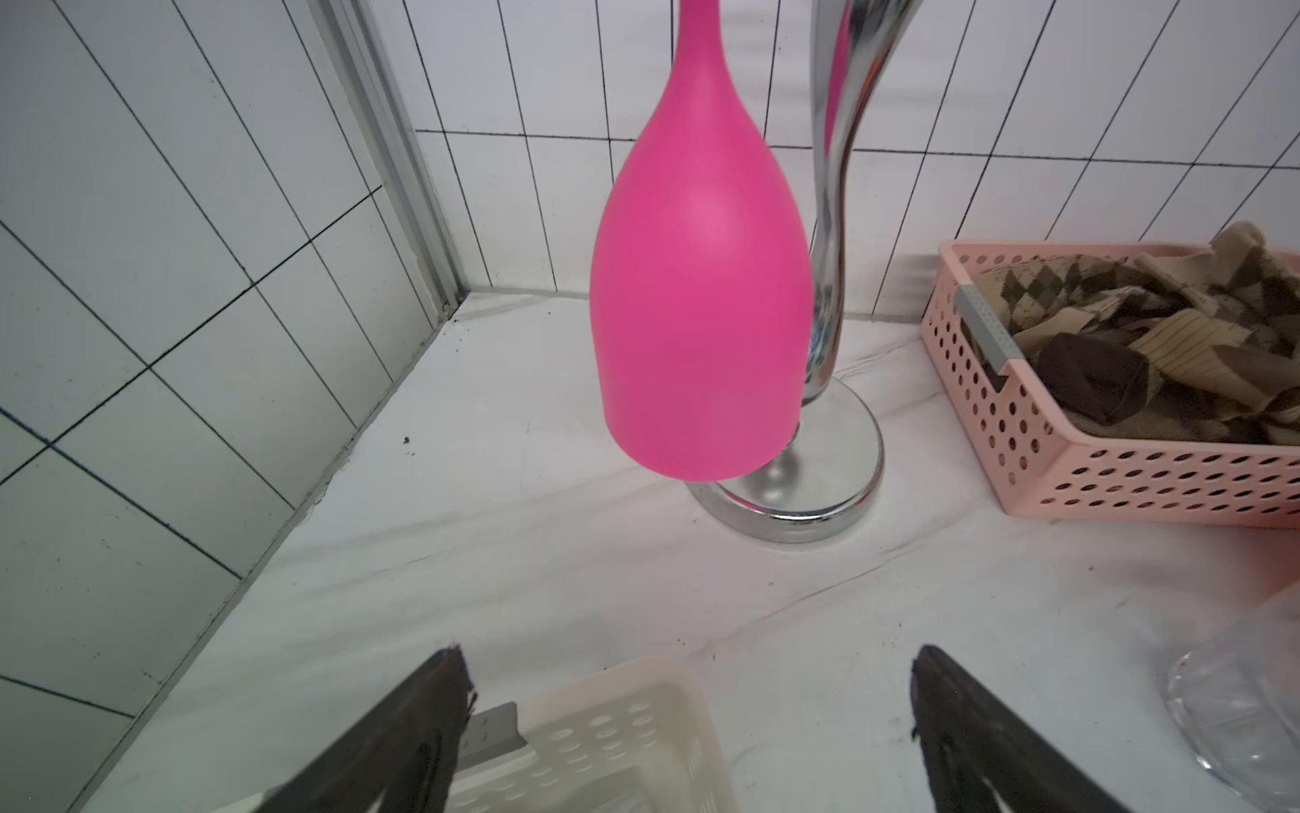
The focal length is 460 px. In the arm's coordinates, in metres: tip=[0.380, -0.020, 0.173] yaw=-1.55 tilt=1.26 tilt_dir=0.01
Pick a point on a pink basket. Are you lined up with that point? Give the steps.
Pink basket: at (1058, 472)
Where the gripper would land if it went straight down: (666, 786)
Offset right in the image ≈ 0.225 m
Offset up in the image ≈ 0.130 m
Image right, in the arm's axes = (cos(yaw), sin(yaw)) = (cos(-1.55), sin(-1.55)) = (0.021, -1.000)
Image up, in the arm's axes = (-sin(yaw), cos(yaw)) = (1.000, 0.021)
Move = offset right × image right + offset up × image up = 0.225 × (0.021, -1.000) + 0.130 × (1.000, 0.021) = (0.135, -0.222) m
Target = tip + move = (0.380, -0.020) + (0.135, -0.222) = (0.515, -0.242) m
Length of the move = √(0.135² + (-0.222)²) = 0.260 m
Lined up (within 0.02 m)? 0.260 ≥ 0.02, so no
